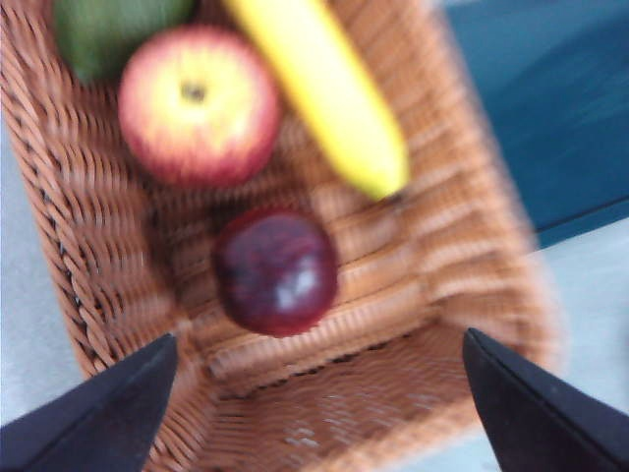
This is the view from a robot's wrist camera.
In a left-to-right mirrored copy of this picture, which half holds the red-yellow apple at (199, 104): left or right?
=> Right
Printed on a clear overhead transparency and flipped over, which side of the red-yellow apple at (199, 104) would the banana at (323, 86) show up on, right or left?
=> Left
